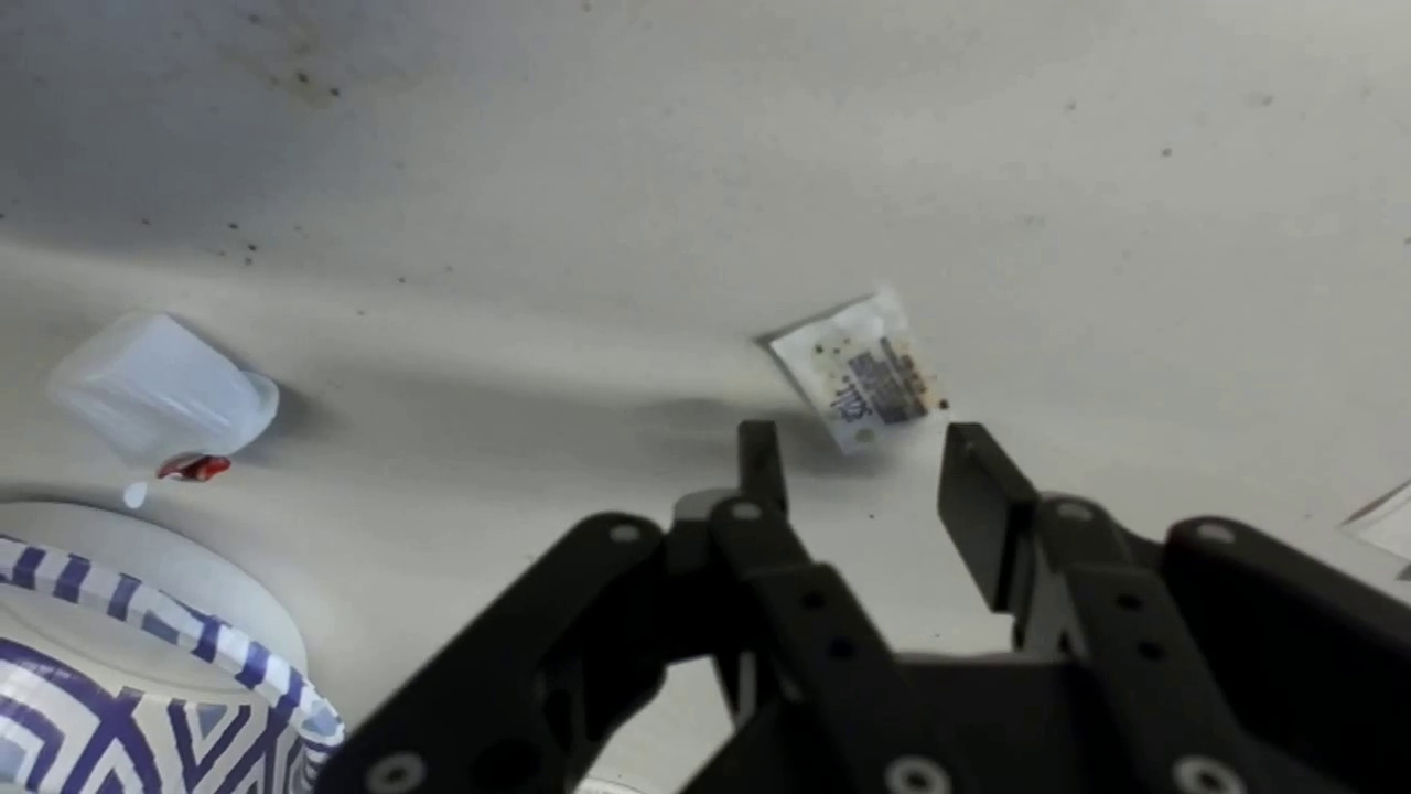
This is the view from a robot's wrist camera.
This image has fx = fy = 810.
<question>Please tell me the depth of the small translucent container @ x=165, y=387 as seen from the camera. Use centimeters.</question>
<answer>Close to 16.7 cm.</answer>
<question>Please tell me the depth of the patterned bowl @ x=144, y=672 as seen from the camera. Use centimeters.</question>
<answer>Close to 27.5 cm.</answer>
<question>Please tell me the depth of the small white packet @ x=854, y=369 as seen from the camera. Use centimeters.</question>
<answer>Close to 17.0 cm.</answer>
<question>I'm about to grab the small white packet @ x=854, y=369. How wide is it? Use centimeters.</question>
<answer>2.6 cm wide.</answer>
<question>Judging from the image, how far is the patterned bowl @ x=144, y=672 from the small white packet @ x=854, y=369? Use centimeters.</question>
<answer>My estimate is 26.5 cm.</answer>
